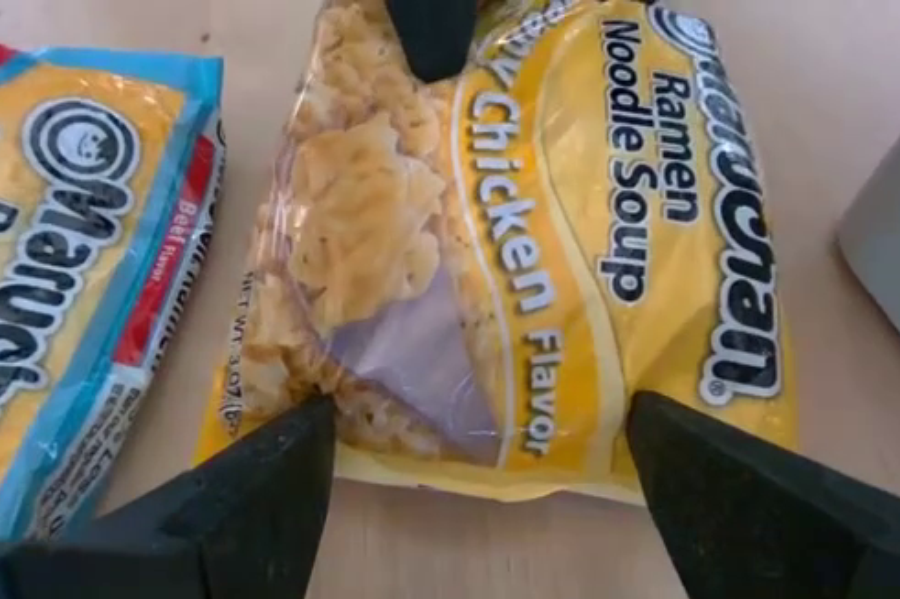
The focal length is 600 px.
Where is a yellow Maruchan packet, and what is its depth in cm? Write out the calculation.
Location: (515, 272)
Edges: (253, 245), (771, 252)
Size in pixels = √((771 - 253)² + (252 - 245)²) = 518 px
Actual size ≈ 10.0 cm
Depth = focal length × actual size / size in pixels = 600 × 10.0 / 518 = 11.6 cm
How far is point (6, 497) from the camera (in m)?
0.091
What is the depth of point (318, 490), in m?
0.094
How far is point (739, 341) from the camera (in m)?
0.108
